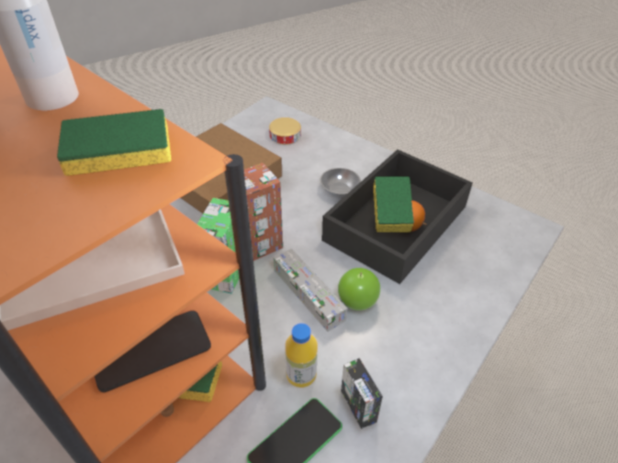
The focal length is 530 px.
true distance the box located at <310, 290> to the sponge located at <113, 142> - 54 cm
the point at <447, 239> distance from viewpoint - 116 cm
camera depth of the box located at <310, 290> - 100 cm
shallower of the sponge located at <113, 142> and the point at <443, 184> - the sponge located at <113, 142>
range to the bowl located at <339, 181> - 129 cm
